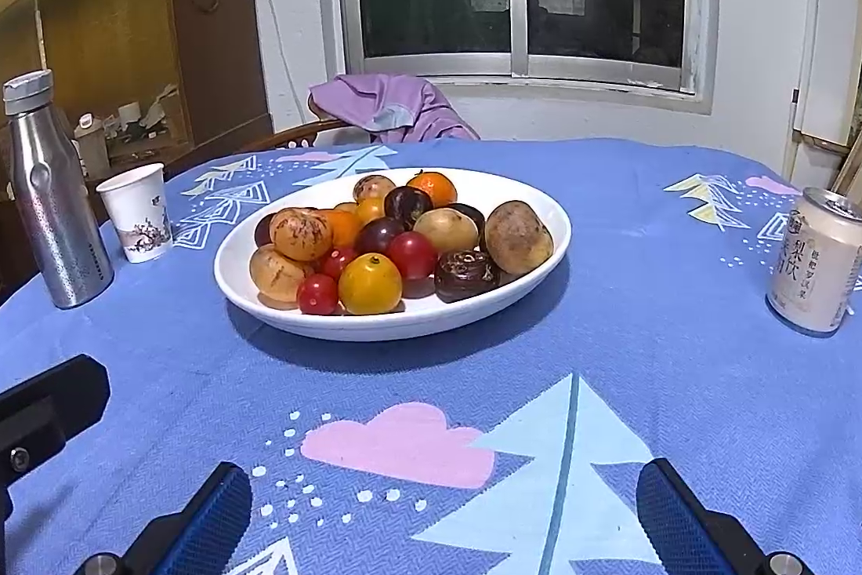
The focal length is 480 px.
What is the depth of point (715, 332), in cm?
27.9
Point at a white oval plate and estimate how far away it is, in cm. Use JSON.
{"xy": [423, 316], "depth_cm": 24.1}
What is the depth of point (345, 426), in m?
0.233
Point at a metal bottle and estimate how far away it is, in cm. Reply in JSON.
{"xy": [48, 185], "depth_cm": 29.2}
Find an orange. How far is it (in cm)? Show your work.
Pixel: (371, 285)
Endpoints: (338, 283), (402, 283)
Apparent size = 402 - 338 = 64 px
Real size ≈ 3.7 cm
Depth = focal length × real size / apparent size = 480 × 3.7 / 64 = 27.8 cm
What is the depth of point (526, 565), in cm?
16.9
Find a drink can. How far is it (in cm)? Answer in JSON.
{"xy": [823, 252], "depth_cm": 23.8}
